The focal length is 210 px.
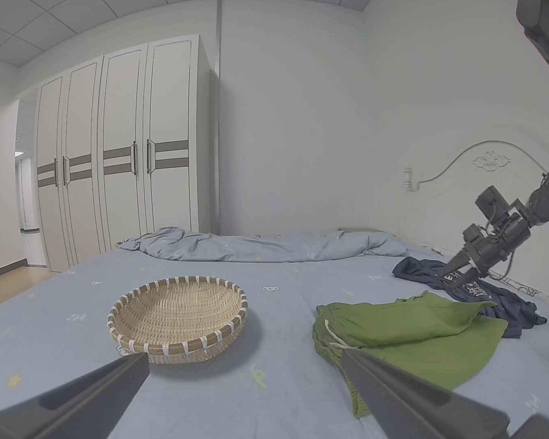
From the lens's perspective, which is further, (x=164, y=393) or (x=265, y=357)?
(x=265, y=357)

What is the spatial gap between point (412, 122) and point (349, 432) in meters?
1.850

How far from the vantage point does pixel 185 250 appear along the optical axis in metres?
0.894

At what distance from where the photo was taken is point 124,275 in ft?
2.123

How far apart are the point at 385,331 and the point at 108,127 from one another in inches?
74.18

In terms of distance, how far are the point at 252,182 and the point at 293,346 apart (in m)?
1.663

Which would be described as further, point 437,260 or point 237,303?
point 437,260

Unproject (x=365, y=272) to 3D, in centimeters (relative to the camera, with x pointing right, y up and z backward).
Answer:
(36.6, -20.1, -80.1)

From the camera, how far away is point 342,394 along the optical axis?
24.7 cm

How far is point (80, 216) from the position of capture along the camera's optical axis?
1241mm

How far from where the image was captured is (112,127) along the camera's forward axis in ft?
4.001

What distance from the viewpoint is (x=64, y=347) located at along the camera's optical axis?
0.242 meters

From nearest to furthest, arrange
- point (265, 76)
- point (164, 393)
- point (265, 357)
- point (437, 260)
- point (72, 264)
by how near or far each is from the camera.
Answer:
point (164, 393), point (265, 357), point (437, 260), point (72, 264), point (265, 76)

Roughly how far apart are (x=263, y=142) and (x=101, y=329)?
1826mm

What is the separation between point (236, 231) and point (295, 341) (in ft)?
5.262

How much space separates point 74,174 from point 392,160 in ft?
8.470

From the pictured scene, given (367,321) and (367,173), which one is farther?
(367,173)

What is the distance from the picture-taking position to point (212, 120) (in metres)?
1.760

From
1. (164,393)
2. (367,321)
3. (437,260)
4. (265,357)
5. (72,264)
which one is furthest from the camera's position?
(72,264)

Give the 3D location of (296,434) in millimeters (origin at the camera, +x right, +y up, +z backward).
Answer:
(39, -259, -179)

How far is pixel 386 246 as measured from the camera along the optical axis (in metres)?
1.107

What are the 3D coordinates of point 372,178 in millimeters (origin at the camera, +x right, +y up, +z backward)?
(956, 416, -2028)

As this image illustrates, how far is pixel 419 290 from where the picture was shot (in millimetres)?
641
